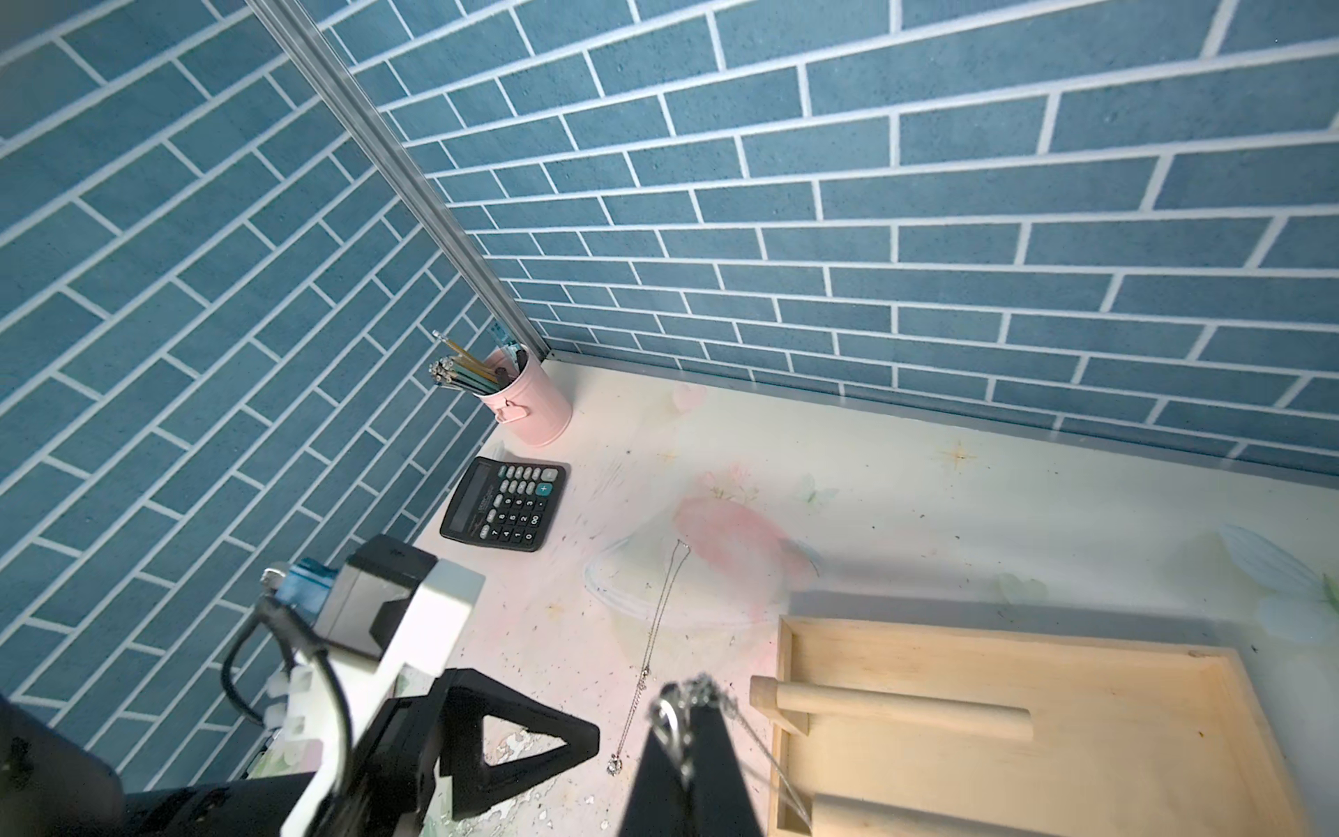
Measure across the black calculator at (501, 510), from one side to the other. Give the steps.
True span ≈ 11.6 cm
Opposite edges: (496, 547), (509, 462)
Apparent span = √((509 - 496)² + (547 - 462)²) = 86 px
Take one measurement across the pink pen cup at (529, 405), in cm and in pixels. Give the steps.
True span ≈ 8.8 cm
Opposite edges: (507, 428), (553, 383)
Apparent span = √((553 - 507)² + (428 - 383)²) = 64 px
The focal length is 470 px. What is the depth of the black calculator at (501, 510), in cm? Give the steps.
Distance from the camera = focal length × true span / apparent span = 470 × 11.6 / 86 = 63.4 cm
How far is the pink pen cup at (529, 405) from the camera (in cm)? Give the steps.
Distance from the camera = focal length × true span / apparent span = 470 × 8.8 / 64 = 64.6 cm
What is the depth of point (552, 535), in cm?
61.5
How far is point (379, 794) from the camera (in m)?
0.175
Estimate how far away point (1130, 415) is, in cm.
43.5
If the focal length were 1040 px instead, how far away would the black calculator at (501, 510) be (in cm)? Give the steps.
Distance from the camera = focal length × true span / apparent span = 1040 × 11.6 / 86 = 140.3 cm
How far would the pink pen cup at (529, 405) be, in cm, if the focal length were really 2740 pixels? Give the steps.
Distance from the camera = focal length × true span / apparent span = 2740 × 8.8 / 64 = 376.8 cm
